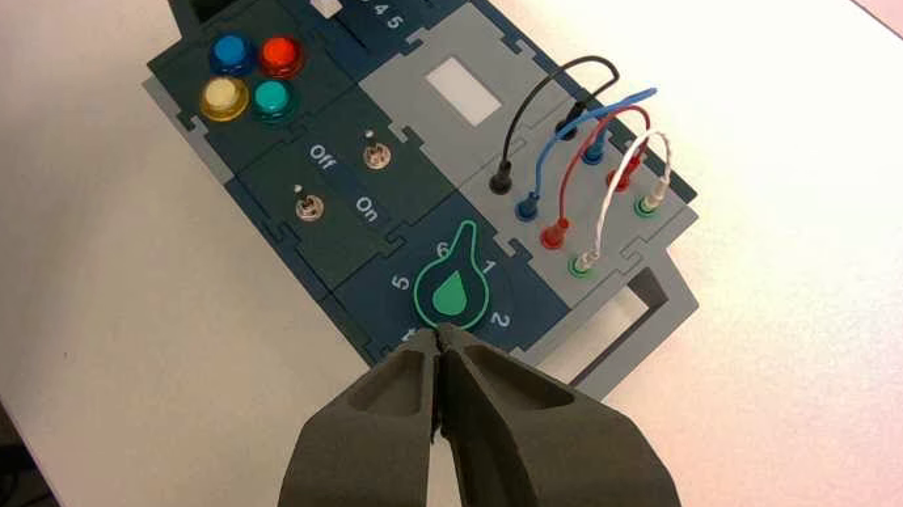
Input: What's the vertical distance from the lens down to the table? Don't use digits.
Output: Forty-one centimetres
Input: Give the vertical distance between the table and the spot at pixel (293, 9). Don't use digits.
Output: Nine centimetres
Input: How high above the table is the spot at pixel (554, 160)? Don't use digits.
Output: Nine centimetres
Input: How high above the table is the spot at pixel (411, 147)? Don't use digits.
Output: Nine centimetres
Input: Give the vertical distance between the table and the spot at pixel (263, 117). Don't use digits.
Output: Nine centimetres
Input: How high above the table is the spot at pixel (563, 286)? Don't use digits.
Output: Nine centimetres
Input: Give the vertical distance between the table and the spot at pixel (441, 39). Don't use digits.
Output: Nine centimetres
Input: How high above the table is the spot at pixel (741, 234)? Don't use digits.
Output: Zero centimetres
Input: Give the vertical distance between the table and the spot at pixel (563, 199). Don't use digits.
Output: Nine centimetres
